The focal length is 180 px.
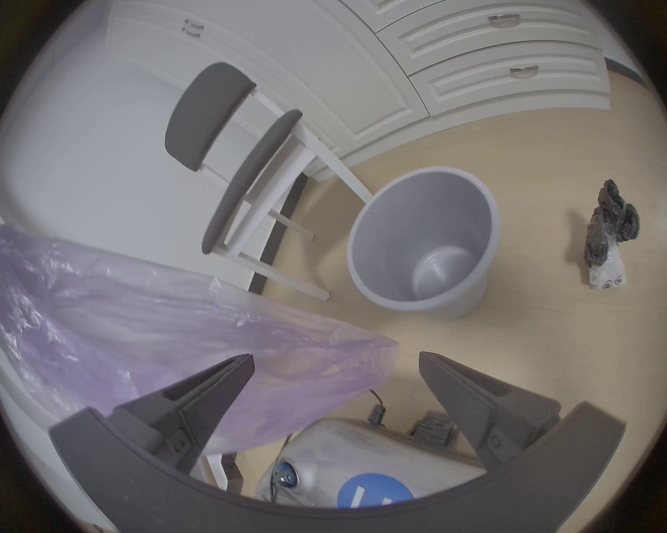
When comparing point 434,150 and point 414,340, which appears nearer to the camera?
point 414,340

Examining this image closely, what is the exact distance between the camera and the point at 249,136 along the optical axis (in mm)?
849

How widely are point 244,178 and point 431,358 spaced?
1.222 ft

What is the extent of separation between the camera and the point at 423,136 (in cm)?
62.3

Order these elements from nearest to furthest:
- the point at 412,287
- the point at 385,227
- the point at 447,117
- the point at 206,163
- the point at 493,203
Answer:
the point at 493,203 → the point at 385,227 → the point at 412,287 → the point at 447,117 → the point at 206,163

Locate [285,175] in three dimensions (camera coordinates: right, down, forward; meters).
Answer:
(-0.097, -0.182, 0.330)

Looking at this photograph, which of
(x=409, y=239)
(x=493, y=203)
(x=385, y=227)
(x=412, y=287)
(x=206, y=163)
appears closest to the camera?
(x=493, y=203)

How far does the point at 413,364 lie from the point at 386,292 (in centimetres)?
20.8

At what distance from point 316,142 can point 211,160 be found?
0.984m

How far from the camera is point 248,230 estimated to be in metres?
0.389

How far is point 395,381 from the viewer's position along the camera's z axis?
37.4 cm

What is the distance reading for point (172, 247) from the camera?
758mm

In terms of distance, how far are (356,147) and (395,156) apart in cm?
20.4

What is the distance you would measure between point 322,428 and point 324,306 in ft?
1.485

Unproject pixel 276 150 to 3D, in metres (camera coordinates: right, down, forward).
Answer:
(-0.102, -0.207, 0.276)

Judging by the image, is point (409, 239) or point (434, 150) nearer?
point (409, 239)

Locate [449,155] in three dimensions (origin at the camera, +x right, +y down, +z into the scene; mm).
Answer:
(402, -386, 499)

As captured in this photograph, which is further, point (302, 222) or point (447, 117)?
point (302, 222)

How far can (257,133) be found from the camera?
816 mm

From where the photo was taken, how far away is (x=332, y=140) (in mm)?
779

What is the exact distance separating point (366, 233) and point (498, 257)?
1.011ft

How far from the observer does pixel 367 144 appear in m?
0.755

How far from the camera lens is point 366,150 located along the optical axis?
0.794 meters
